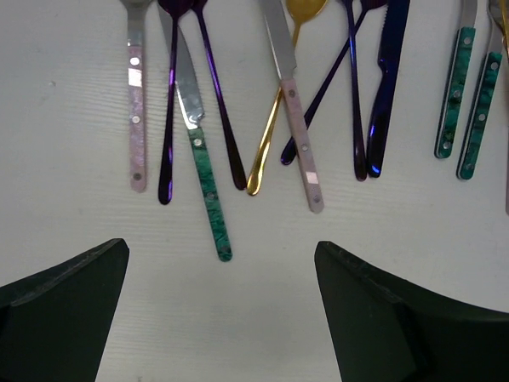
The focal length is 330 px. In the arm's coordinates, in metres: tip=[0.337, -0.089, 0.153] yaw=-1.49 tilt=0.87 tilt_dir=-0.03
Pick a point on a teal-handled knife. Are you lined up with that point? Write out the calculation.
Teal-handled knife: pixel (208, 191)
Going straight down, the gripper lands at: (205, 225)
Gap right in the picture ≈ 0.002 m
Gap up in the picture ≈ 0.029 m
Picture right, in the arm's axes = (cos(yaw), sin(yaw)) = (cos(-1.49), sin(-1.49)) = (0.081, -0.997)
Picture up, in the arm's axes = (-sin(yaw), cos(yaw)) = (0.997, 0.081)
Move = gap right · picture right + gap up · picture up = 0.002 · (0.081, -0.997) + 0.029 · (0.997, 0.081) = (0.029, 0.000) m
New position = tip + move = (0.337, -0.089) + (0.029, 0.000) = (0.366, -0.089) m
Distance to move = √(0.029² + 0.000²) = 0.029 m
Lined up (within 0.02 m)? 0.029 ≥ 0.02, so no
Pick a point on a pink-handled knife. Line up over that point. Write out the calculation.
Pink-handled knife: pixel (301, 145)
Going straight down, the gripper lands at: (205, 225)
Gap right in the picture ≈ 0.081 m
Gap up in the picture ≈ 0.069 m
Picture right, in the arm's axes = (cos(yaw), sin(yaw)) = (cos(-1.49), sin(-1.49)) = (0.081, -0.997)
Picture up, in the arm's axes = (-sin(yaw), cos(yaw)) = (0.997, 0.081)
Move = gap right · picture right + gap up · picture up = 0.081 · (0.081, -0.997) + 0.069 · (0.997, 0.081) = (0.075, -0.075) m
New position = tip + move = (0.337, -0.089) + (0.075, -0.075) = (0.412, -0.164) m
Distance to move = √(0.075² + (-0.075)²) = 0.106 m
Lined up already (within 0.02 m)? 0.106 ≥ 0.02, so no
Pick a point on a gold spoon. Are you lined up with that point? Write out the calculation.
Gold spoon: pixel (267, 136)
Going straight down, the gripper lands at: (205, 225)
Gap right in the picture ≈ 0.052 m
Gap up in the picture ≈ 0.077 m
Picture right, in the arm's axes = (cos(yaw), sin(yaw)) = (cos(-1.49), sin(-1.49)) = (0.081, -0.997)
Picture up, in the arm's axes = (-sin(yaw), cos(yaw)) = (0.997, 0.081)
Move = gap right · picture right + gap up · picture up = 0.052 · (0.081, -0.997) + 0.077 · (0.997, 0.081) = (0.081, -0.046) m
New position = tip + move = (0.337, -0.089) + (0.081, -0.046) = (0.418, -0.135) m
Distance to move = √(0.081² + (-0.046)²) = 0.093 m
Lined up (within 0.02 m)? 0.093 ≥ 0.02, so no
